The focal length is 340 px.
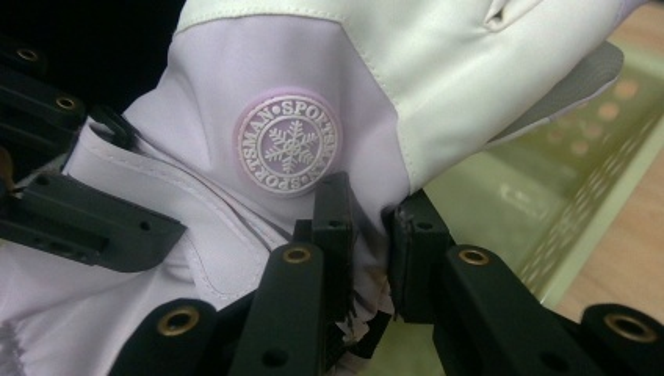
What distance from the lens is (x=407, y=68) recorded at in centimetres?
8.4

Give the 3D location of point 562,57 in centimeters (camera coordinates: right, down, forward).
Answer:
(5.3, -3.0, 7.8)

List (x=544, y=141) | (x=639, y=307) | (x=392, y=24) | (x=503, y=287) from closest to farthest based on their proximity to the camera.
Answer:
(x=503, y=287)
(x=392, y=24)
(x=639, y=307)
(x=544, y=141)

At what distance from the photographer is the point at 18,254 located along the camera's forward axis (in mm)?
99

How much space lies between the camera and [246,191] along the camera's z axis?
94 millimetres

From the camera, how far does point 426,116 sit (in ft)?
0.282

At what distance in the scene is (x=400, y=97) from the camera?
0.285 feet

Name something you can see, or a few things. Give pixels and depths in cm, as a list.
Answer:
- snowflake badge [290, 144]: 8.9 cm

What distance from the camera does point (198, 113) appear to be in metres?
0.089

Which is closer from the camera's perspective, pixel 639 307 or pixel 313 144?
pixel 313 144

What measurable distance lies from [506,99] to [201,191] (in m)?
0.081

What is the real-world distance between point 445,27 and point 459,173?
6.76 inches

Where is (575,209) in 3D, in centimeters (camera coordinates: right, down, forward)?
(12.7, 1.1, 17.6)

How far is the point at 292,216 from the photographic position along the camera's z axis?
3.93 inches

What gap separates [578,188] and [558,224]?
3.6cm

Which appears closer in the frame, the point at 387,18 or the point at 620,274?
the point at 387,18

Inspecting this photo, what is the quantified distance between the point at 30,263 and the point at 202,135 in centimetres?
6.8

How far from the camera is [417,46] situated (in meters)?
0.083
